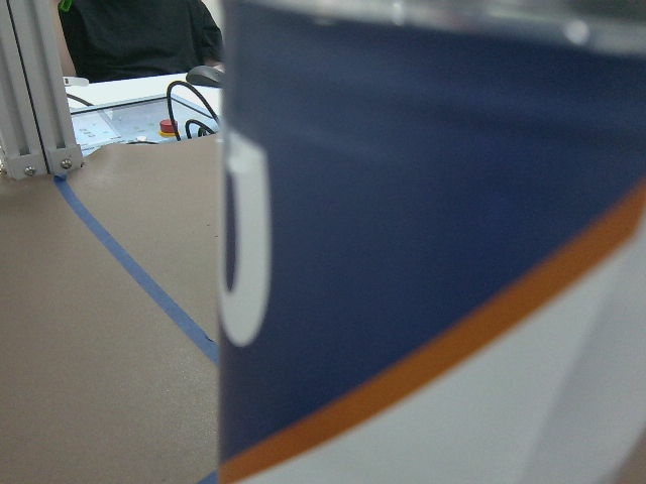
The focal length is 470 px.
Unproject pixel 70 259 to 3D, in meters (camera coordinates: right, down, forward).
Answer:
(-0.192, 0.012, 0.356)

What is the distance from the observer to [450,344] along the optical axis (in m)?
0.15

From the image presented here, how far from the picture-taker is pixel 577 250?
0.16 m

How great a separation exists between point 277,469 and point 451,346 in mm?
71

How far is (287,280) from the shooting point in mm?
155

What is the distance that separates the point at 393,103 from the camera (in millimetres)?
147

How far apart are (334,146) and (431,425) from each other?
93 mm

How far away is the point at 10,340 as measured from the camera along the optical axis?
11.17 inches

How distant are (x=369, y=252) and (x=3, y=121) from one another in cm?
42.5

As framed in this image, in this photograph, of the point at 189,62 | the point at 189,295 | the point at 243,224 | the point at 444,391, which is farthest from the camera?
the point at 189,62

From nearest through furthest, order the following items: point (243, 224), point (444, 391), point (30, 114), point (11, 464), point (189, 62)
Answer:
point (444, 391) < point (243, 224) < point (11, 464) < point (30, 114) < point (189, 62)

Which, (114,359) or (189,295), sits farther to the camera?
(189,295)

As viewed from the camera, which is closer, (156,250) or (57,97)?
(156,250)

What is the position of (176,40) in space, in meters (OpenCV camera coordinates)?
(-0.442, -0.612, 1.408)

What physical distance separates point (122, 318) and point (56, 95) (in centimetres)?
25.7

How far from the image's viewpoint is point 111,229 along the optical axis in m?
0.40

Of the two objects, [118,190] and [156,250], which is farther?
[118,190]

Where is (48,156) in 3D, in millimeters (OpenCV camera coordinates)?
(-265, -85, 453)

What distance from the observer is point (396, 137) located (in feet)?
0.47

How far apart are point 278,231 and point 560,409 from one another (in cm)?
11.7

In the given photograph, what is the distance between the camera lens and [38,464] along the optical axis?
0.723 ft

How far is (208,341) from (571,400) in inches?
8.15

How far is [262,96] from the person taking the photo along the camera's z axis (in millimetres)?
170
